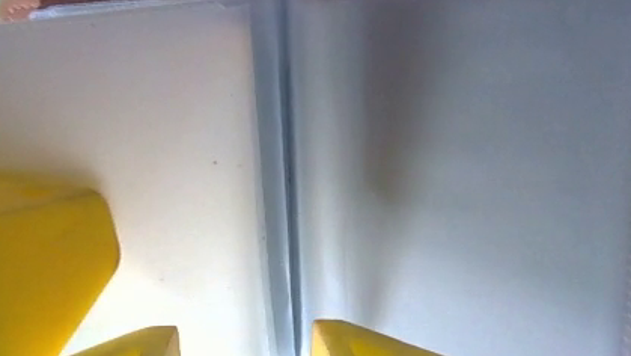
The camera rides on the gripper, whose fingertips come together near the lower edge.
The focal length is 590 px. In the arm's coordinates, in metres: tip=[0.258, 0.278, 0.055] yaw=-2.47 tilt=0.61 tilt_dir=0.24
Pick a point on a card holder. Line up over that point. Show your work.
Card holder: pixel (472, 181)
Where the gripper would land: (326, 274)
Error right in the picture ~ 0.027 m
Error up in the picture ~ 0.022 m
Picture right, in the arm's axes = (cos(yaw), sin(yaw)) = (cos(-2.47), sin(-2.47)) = (-0.783, -0.622)
Picture up, in the arm's axes = (-sin(yaw), cos(yaw)) = (0.622, -0.783)
Move = error right * picture right + error up * picture up = 0.027 * (-0.783, -0.622) + 0.022 * (0.622, -0.783) = (-0.007, -0.034) m
Goal = tip + move = (0.258, 0.278) + (-0.007, -0.034) = (0.251, 0.244) m
Length of the move = sqrt((-0.007)**2 + (-0.034)**2) = 0.035 m
Already lined up (within 0.02 m)? 0.035 >= 0.02, so no
